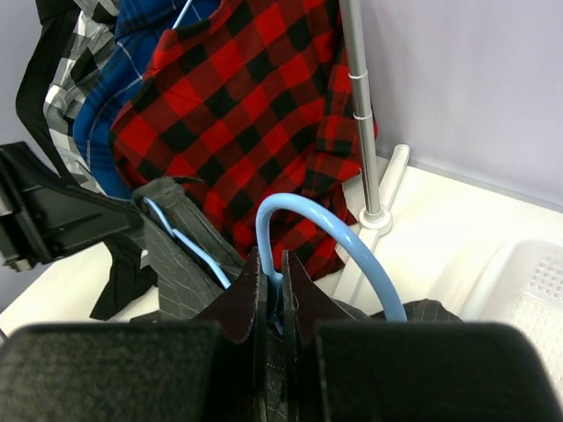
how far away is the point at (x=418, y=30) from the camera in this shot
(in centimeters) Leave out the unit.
53.8

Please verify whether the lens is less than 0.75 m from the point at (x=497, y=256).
Yep.

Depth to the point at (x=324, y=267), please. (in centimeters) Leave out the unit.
62.5

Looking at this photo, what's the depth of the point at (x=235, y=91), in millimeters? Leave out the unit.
509

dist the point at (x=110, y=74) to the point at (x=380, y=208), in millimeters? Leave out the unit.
454

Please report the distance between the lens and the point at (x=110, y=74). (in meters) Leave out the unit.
0.464

